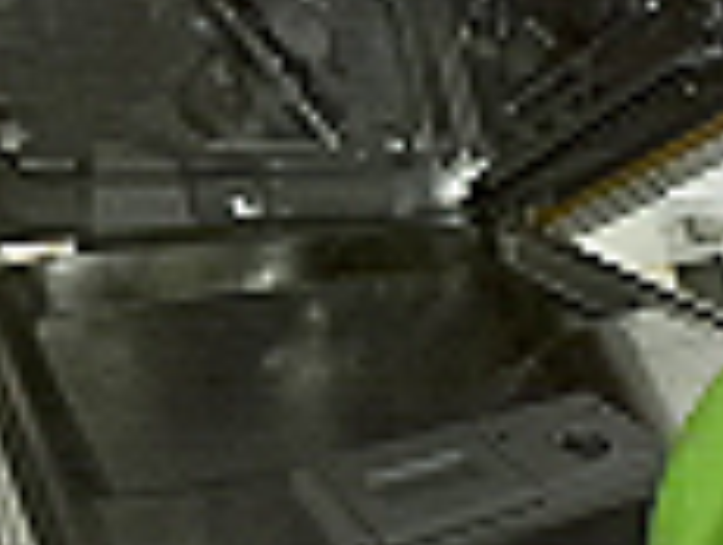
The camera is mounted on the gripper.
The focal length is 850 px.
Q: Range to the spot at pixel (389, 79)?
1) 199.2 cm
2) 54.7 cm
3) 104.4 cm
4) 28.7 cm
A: 3
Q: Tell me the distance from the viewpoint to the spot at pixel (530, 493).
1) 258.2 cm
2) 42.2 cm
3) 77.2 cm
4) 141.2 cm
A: 2
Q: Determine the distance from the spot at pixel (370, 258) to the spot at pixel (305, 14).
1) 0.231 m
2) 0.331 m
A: 2
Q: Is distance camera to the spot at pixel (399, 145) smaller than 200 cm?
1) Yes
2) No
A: 1
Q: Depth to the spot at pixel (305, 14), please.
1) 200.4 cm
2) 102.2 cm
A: 2
